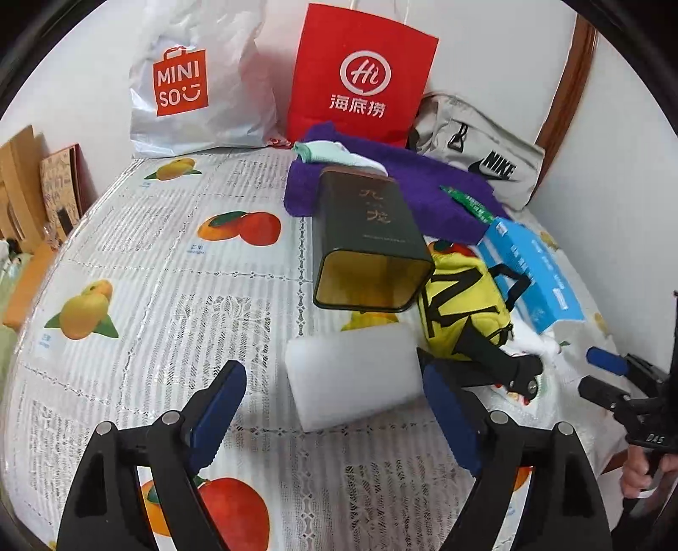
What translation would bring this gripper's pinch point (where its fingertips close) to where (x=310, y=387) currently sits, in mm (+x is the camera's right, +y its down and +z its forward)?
(-13, 15, 3)

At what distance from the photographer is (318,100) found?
13.65 inches

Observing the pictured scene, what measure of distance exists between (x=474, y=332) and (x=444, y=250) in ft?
0.50

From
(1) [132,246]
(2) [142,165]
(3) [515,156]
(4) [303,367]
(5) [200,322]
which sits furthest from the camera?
(3) [515,156]

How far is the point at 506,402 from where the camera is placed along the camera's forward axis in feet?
0.50

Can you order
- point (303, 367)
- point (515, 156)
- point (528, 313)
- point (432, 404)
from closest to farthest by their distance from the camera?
point (432, 404), point (303, 367), point (528, 313), point (515, 156)

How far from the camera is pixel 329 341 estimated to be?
0.15 metres

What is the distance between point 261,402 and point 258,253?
13.0 cm

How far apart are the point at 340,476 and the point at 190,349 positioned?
0.414ft

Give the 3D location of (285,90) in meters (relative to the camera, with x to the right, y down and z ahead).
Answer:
(-0.088, -0.364, 0.354)

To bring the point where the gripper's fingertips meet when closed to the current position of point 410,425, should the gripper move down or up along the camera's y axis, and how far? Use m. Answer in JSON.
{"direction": "down", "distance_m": 0.053}

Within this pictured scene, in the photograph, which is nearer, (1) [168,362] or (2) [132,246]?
(1) [168,362]

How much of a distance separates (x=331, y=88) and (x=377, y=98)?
0.08 metres

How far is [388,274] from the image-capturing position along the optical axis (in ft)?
0.58

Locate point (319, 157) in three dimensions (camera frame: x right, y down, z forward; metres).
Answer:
(-0.016, -0.146, 0.250)

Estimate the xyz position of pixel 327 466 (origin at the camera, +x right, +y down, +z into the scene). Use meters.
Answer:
(-0.004, 0.101, 0.129)

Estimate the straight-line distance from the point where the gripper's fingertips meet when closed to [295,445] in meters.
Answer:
0.06

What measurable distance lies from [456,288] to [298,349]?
0.15 metres

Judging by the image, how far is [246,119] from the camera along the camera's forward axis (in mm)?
306

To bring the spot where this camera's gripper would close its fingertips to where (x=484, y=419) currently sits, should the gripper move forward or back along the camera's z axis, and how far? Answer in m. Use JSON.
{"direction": "back", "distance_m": 0.063}

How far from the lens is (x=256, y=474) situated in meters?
0.12

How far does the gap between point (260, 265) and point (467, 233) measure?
250 millimetres

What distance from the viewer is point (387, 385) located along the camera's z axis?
0.14 metres

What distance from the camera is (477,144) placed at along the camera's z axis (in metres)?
0.39

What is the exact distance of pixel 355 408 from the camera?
13.2cm

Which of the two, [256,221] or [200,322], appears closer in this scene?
[200,322]

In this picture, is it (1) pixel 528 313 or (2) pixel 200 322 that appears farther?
(1) pixel 528 313
